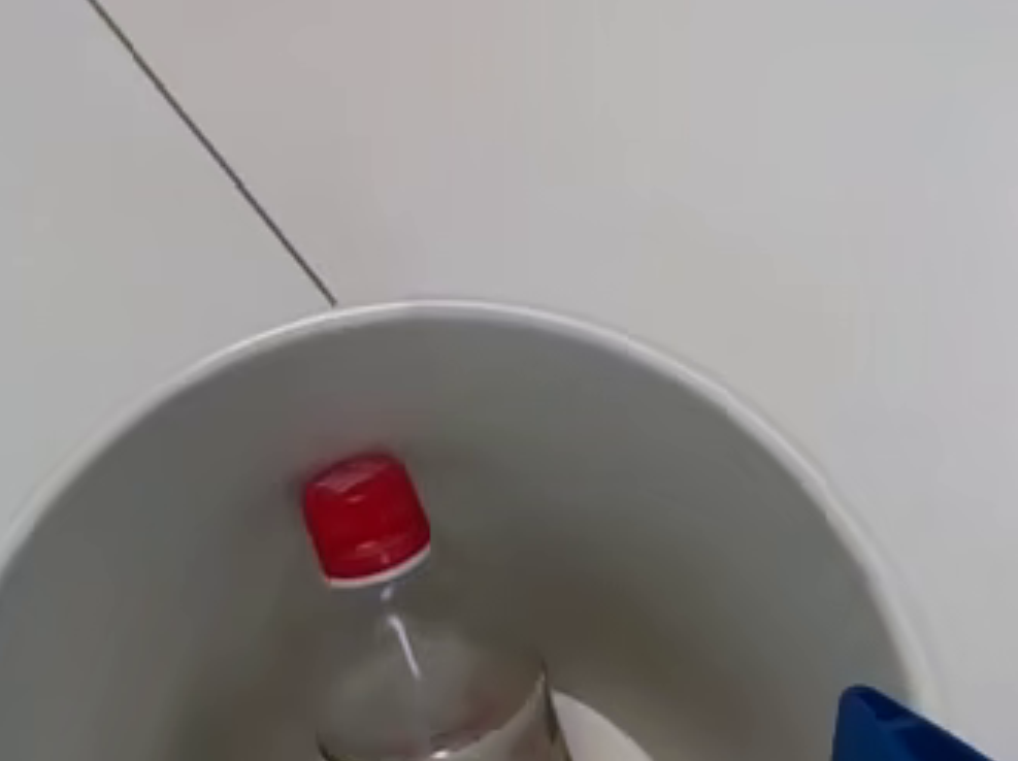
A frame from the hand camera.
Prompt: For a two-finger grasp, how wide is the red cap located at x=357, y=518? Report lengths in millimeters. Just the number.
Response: 30

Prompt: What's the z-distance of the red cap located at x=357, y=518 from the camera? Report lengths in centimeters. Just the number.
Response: 32

